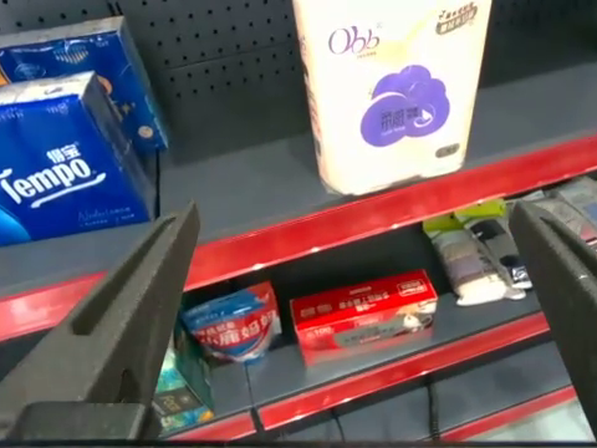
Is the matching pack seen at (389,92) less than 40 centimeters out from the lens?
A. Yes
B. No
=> A. Yes
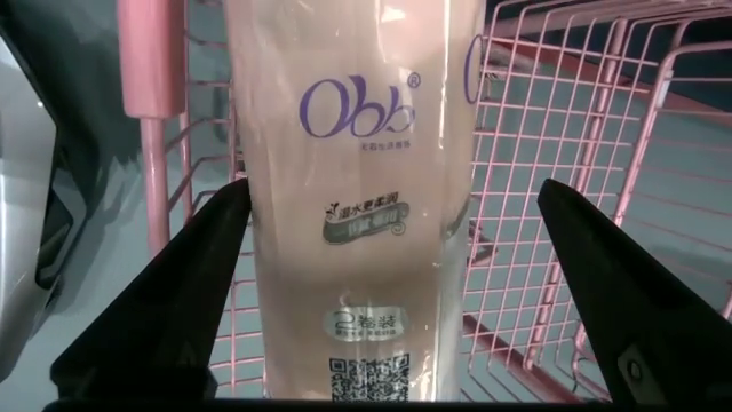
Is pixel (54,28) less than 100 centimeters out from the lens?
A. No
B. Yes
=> B. Yes
